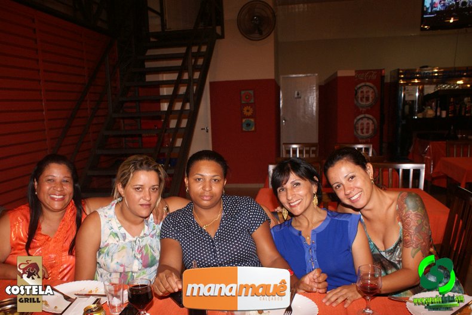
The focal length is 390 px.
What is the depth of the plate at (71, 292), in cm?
136.5
